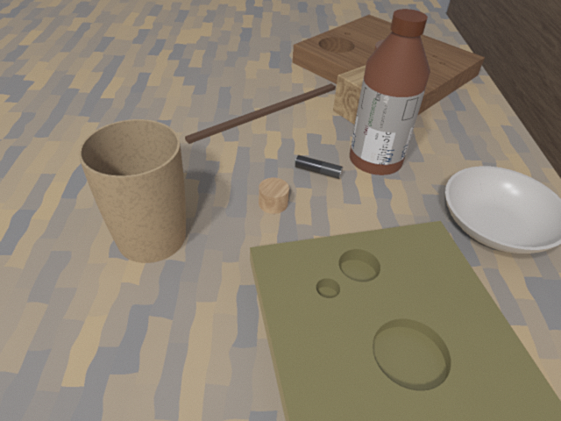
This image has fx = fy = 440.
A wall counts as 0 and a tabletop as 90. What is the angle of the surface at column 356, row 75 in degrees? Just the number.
90

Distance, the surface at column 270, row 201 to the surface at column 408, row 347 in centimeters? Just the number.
17.8

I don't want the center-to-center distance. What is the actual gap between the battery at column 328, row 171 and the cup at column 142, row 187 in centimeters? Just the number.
13.6

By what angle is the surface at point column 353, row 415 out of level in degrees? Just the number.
0

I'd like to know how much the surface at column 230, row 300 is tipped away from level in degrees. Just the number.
0

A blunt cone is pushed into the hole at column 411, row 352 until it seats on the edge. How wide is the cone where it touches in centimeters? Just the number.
5.4

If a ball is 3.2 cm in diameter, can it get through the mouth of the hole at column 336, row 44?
yes

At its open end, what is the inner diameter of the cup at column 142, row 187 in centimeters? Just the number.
6.9

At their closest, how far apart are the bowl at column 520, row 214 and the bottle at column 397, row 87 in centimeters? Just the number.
5.7

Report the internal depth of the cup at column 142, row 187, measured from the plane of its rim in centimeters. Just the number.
9.8

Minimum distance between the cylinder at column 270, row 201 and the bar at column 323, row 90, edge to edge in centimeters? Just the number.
12.0

